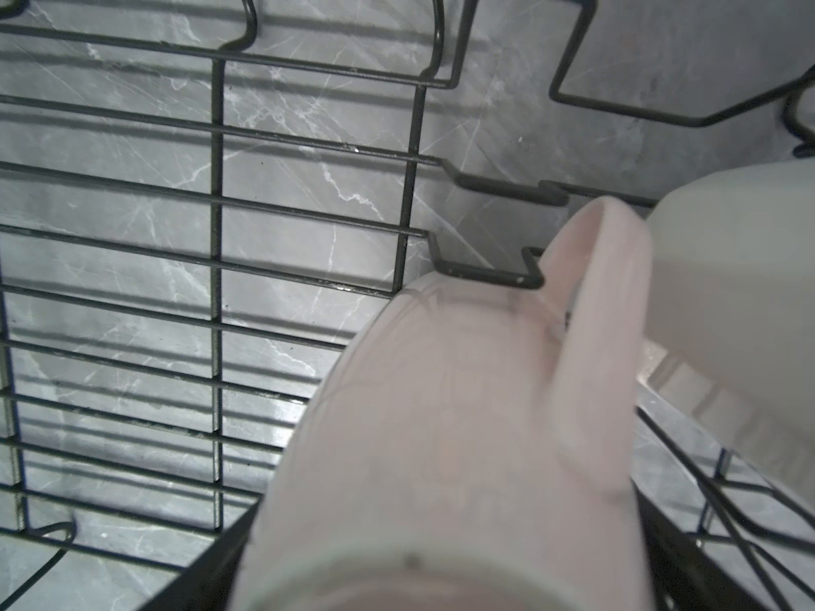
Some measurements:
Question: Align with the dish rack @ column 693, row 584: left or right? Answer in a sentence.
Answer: The side of the gripper that the dish rack @ column 693, row 584 is on is the right.

